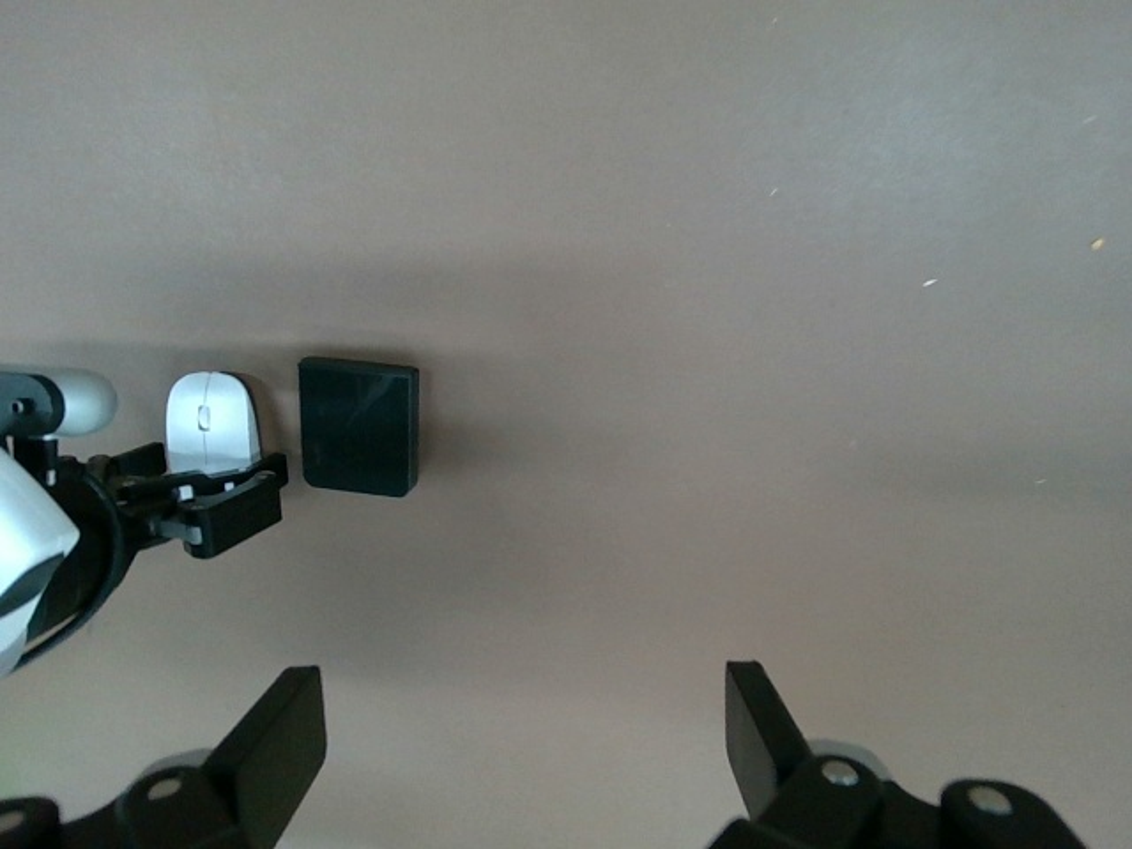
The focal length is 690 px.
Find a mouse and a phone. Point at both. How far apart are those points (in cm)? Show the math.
Mouse: at (214, 416), depth ≈ 41.7 cm
Phone: at (363, 427), depth ≈ 41.7 cm
Offset in the image plane ≈ 9.2 cm
Depth offset = 41.7 - 41.7 = 0.0 cm
Straight-line distance = √(offset in the image plane² + depth offset²) = √(9.2² + 0.0²) = 9.2 cm
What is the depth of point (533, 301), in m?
0.398
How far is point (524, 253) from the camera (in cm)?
39.1
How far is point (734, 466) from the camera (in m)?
0.413
